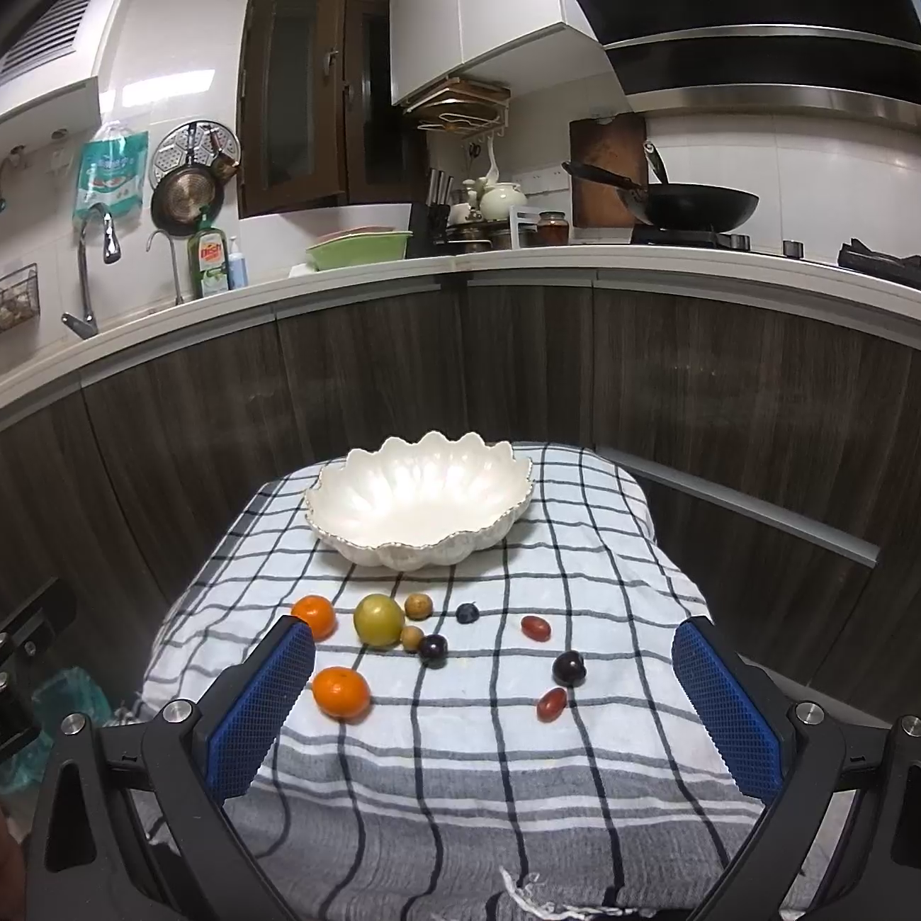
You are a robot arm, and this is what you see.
The green fruit has a width of 5 centimetres.
Of the white bowl and the checked cloth, the lower depth value goes to the checked cloth.
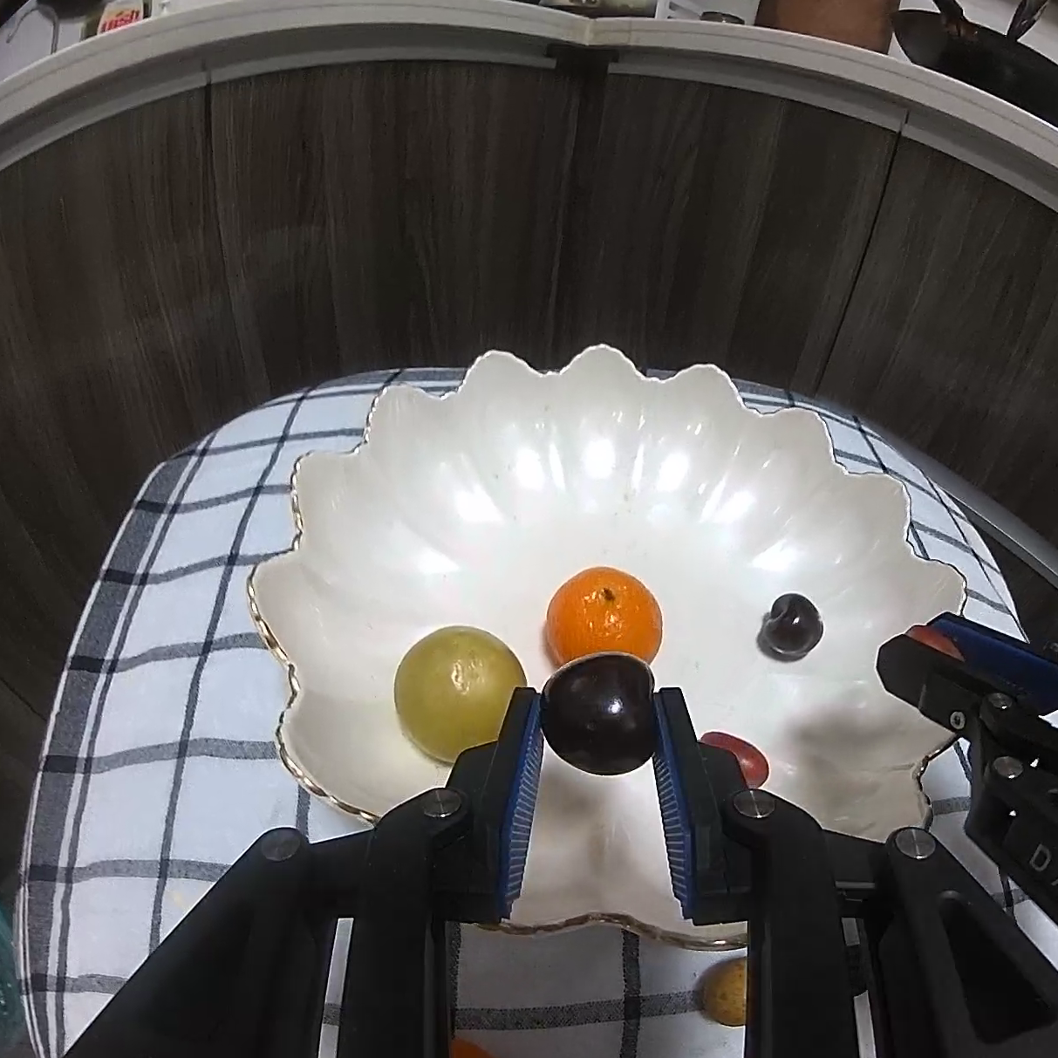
Of the round yellow-green fruit and the orange mandarin, the lower depth value goes to the round yellow-green fruit.
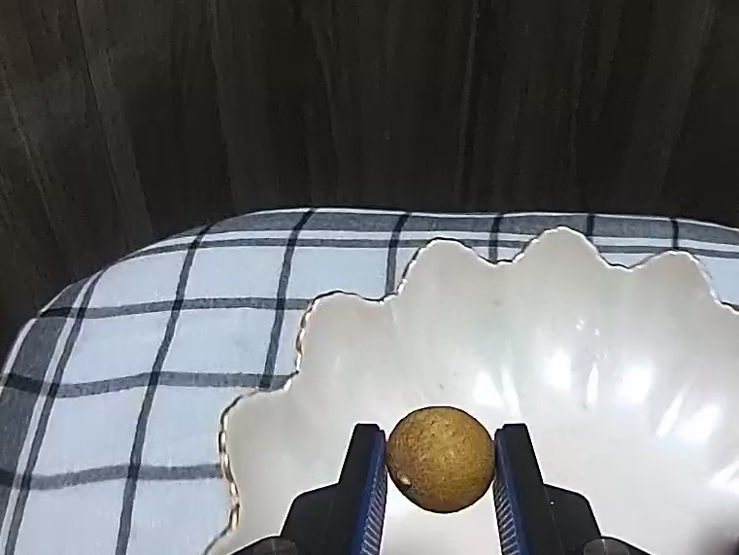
Of the scalloped white ceramic bowl and the rough brown round fruit, the lower depth value goes to the rough brown round fruit.
